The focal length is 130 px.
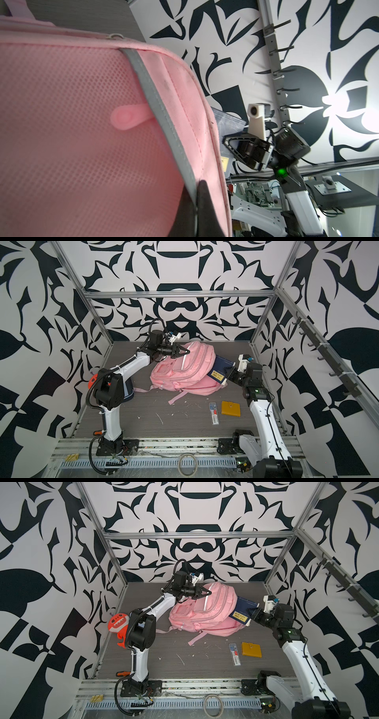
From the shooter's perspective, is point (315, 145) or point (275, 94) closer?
point (275, 94)

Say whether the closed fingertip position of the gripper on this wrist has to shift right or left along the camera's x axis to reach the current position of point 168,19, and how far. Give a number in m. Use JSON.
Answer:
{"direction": "left", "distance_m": 0.104}

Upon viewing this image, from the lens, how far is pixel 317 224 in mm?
381

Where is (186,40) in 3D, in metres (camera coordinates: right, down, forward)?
(-0.032, -0.292, 0.566)

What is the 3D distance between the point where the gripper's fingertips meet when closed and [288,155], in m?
0.331

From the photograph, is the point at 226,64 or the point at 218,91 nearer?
the point at 226,64

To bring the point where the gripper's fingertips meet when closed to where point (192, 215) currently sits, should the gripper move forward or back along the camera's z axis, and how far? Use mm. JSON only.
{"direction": "back", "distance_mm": 28}

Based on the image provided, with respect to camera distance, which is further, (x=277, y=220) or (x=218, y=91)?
(x=218, y=91)

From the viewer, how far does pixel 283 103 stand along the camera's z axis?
568 mm

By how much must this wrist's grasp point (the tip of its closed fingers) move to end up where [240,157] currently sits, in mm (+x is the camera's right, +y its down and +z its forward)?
(106, 40, 205)

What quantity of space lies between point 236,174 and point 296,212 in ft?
1.586

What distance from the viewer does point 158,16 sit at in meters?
0.547

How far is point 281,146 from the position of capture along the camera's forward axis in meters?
0.331

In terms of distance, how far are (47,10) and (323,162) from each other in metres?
1.117

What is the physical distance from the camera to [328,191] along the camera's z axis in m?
0.651

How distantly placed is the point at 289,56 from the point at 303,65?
0.067 metres

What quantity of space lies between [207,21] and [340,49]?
49.0 cm

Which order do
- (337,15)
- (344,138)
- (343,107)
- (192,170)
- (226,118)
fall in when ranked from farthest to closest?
1. (344,138)
2. (343,107)
3. (337,15)
4. (226,118)
5. (192,170)

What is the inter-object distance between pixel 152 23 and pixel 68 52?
0.610 metres

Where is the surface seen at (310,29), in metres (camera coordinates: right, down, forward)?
(0.411, -0.277, 0.466)

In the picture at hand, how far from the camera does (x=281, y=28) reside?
482 mm

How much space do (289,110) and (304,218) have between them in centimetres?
38.5

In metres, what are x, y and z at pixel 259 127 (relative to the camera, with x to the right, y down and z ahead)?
(0.153, 0.031, 0.310)

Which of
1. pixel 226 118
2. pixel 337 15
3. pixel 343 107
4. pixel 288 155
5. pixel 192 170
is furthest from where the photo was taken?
pixel 343 107

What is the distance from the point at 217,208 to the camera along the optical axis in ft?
0.333

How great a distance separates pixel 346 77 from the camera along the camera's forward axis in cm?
50.4

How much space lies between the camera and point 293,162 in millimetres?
335
